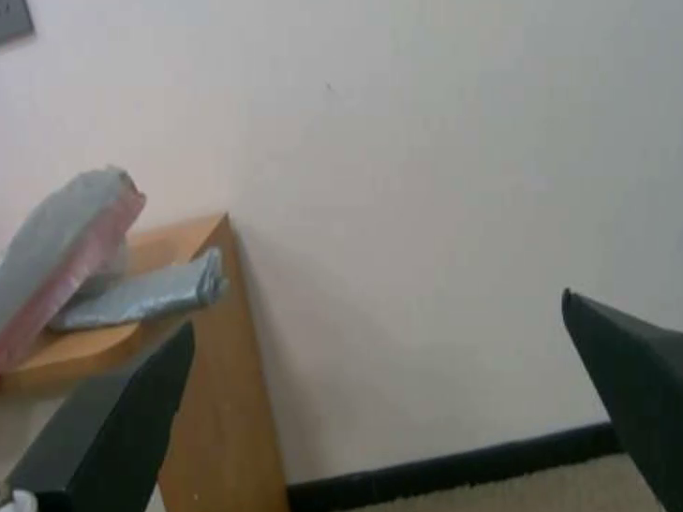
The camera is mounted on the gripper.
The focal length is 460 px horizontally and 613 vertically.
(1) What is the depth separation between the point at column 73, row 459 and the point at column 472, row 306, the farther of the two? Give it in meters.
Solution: 0.652 metres.
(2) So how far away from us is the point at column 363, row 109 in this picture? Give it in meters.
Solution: 0.662 metres.
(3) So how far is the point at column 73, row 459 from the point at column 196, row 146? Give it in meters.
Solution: 0.644 metres.
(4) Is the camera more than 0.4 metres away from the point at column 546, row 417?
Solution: Yes.
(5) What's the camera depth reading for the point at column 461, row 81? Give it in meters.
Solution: 0.650 metres.
